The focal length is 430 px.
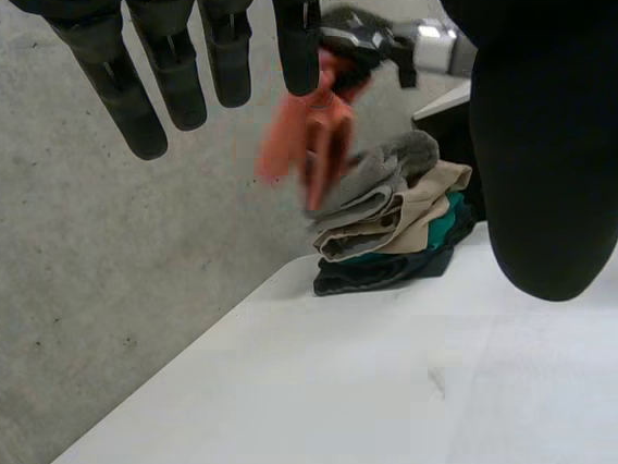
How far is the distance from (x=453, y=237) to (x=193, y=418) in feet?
1.520

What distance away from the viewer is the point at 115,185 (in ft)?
2.419

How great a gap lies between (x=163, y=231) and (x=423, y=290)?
480 mm

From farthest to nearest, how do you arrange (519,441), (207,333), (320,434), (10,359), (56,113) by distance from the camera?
(207,333)
(56,113)
(10,359)
(320,434)
(519,441)

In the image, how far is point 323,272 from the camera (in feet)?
2.394

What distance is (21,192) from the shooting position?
62.2 cm

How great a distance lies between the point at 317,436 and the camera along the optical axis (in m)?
0.420

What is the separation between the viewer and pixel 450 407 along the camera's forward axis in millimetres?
384

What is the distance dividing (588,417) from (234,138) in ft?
2.737

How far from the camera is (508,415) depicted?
1.155ft

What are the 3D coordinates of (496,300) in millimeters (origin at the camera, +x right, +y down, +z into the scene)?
(227, 82, 516)

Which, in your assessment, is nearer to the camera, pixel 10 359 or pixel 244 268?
pixel 10 359

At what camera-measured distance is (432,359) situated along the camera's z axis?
18.07 inches

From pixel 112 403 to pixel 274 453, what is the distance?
14.92 inches

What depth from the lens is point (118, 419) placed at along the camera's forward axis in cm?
62.9

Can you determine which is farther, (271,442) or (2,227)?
(2,227)

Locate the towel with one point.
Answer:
[306,141]

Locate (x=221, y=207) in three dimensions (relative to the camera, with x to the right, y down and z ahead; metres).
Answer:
(-0.187, -0.053, 0.912)
